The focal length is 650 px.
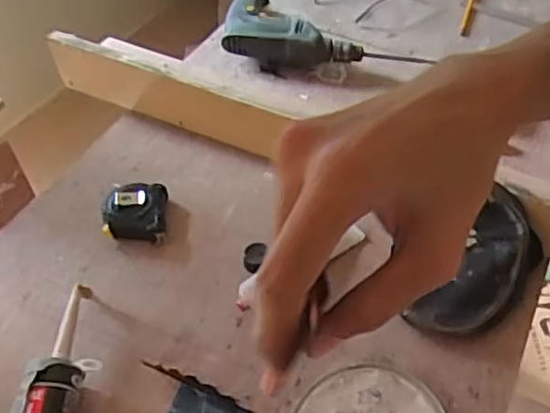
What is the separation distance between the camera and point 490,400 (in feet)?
2.005

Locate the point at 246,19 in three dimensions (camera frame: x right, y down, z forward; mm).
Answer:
(-40, -279, 968)

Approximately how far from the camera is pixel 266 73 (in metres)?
0.948

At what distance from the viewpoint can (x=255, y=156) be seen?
95.8 cm

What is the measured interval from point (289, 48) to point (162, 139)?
0.221 metres

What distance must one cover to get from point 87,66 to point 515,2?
70.6 cm

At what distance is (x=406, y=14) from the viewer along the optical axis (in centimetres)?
104.3

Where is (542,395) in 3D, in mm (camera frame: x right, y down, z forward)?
(576, 409, 1351)

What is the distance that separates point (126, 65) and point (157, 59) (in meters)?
0.113

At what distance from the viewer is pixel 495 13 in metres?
1.053

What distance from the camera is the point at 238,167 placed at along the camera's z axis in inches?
37.85

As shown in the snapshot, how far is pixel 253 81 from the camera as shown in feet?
3.123

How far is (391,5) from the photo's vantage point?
1049 millimetres

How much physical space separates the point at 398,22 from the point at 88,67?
478 millimetres

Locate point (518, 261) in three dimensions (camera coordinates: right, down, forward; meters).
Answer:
(0.268, 0.061, 0.687)

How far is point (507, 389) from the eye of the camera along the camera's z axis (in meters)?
0.620
